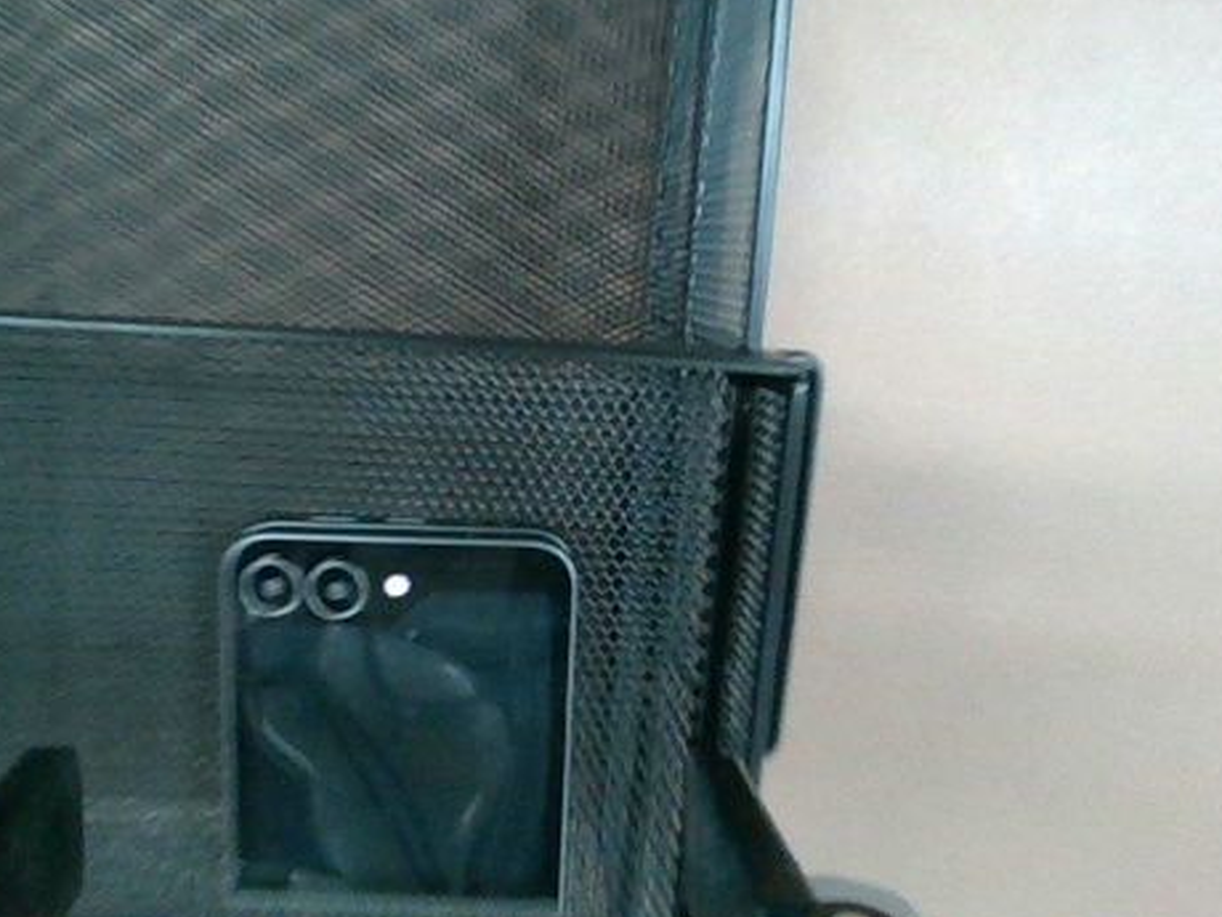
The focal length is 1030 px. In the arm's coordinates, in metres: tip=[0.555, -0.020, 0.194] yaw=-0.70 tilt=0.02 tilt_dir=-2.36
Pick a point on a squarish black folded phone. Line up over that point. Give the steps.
Squarish black folded phone: at (397, 713)
Going straight down, the gripper lands at: (406, 664)
Offset right in the image: about -0.002 m
Offset up in the image: about -0.011 m
Image right, in the arm's axes = (cos(yaw), sin(yaw)) = (cos(-0.70), sin(-0.70)) = (0.765, -0.644)
Image up, in the arm's axes = (-sin(yaw), cos(yaw)) = (0.644, 0.765)
Move = offset right * image right + offset up * image up = -0.002 * (0.765, -0.644) + (-0.011) * (0.644, 0.765) = (-0.009, -0.007) m
New position = tip + move = (0.555, -0.020) + (-0.009, -0.007) = (0.546, -0.027) m
Length of the move = sqrt((-0.009)^2 + (-0.007)^2) = 0.011 m
Lined up already (within 0.02 m)? 0.011 < 0.02, so yes
